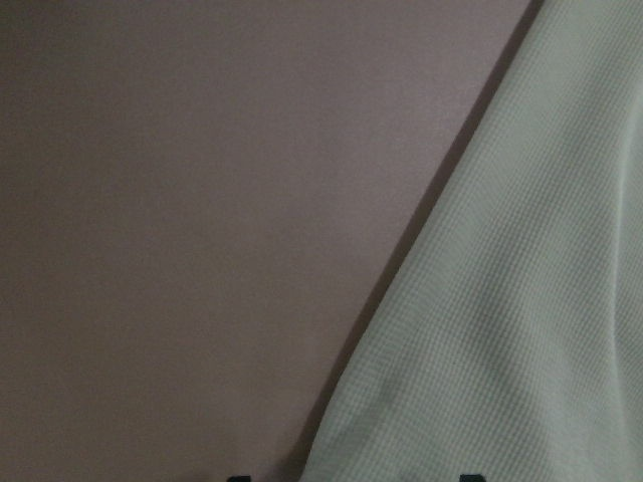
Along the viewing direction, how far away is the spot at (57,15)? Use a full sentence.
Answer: The camera sees the spot at (57,15) at a depth of 135 mm.
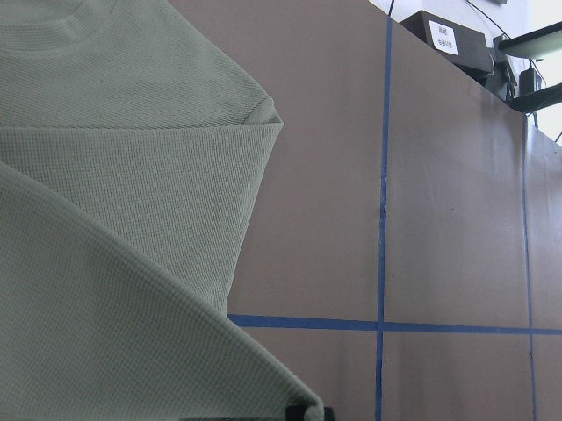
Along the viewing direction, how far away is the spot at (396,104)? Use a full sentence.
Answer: The camera sees the spot at (396,104) at a depth of 530 mm.
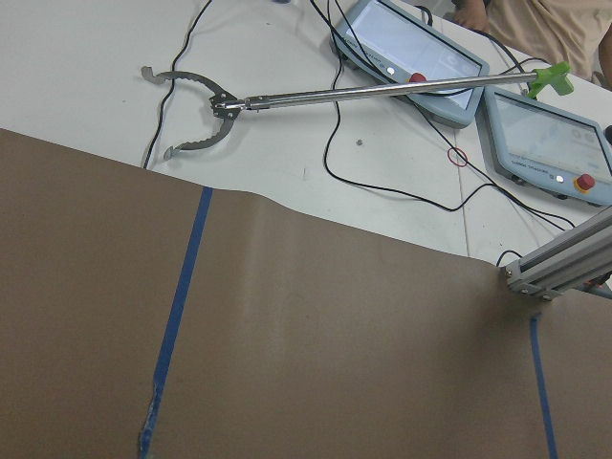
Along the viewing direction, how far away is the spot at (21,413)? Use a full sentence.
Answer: The camera sees the spot at (21,413) at a depth of 316 mm.
